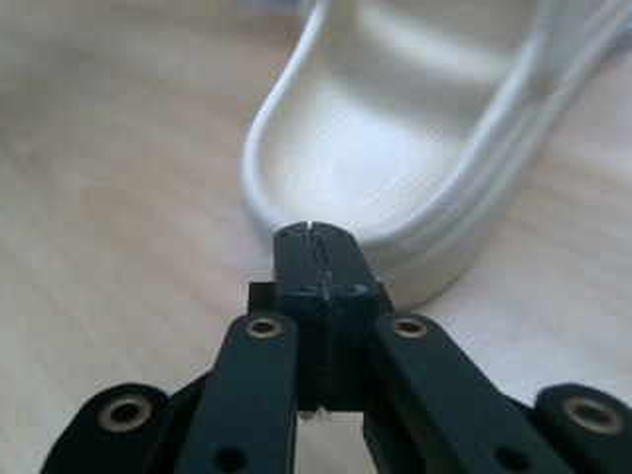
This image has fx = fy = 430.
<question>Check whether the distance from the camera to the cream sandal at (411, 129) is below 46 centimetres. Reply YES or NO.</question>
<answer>YES</answer>
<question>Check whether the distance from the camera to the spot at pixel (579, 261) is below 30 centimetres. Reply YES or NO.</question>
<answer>YES</answer>
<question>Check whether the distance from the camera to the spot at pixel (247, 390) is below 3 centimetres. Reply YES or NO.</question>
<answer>NO</answer>
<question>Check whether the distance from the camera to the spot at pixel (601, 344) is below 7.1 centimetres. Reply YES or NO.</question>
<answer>NO</answer>
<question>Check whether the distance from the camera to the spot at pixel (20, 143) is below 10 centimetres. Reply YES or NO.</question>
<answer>NO</answer>
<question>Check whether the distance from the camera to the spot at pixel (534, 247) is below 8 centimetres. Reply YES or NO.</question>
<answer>NO</answer>
